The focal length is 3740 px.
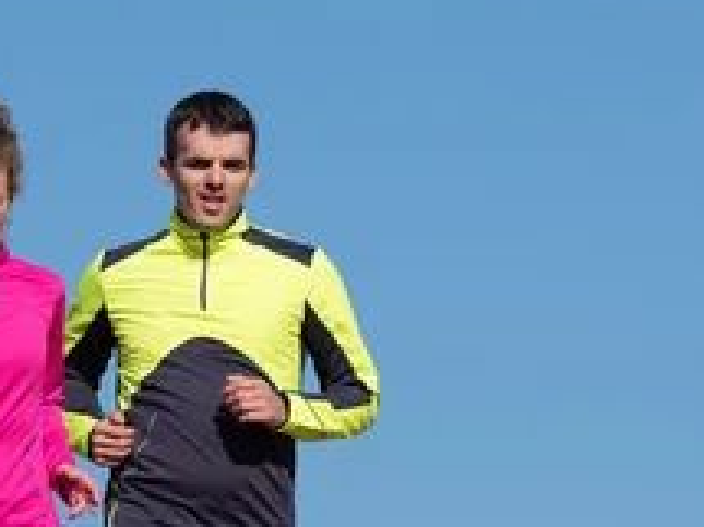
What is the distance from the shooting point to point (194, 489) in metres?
11.0

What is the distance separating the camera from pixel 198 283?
11.3 metres

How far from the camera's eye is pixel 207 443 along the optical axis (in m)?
11.0

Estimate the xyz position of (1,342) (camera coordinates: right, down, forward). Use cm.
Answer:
(-103, 23, 1100)

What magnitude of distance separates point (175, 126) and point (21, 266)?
629 millimetres

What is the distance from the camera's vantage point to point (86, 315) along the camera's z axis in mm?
11370

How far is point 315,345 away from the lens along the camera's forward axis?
1142 centimetres

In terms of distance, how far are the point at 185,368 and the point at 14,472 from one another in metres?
0.62

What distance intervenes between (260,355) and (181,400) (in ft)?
0.97

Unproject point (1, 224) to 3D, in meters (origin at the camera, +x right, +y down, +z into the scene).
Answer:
(-1.04, -0.12, 11.13)

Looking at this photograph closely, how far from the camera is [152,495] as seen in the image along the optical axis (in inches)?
432

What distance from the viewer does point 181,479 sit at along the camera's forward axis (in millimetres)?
10976

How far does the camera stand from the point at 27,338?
36.2 feet

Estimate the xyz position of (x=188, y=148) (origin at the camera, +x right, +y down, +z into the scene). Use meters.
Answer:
(-0.49, -0.34, 11.22)

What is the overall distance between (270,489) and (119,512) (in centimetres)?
45

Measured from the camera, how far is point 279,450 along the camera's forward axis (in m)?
11.2
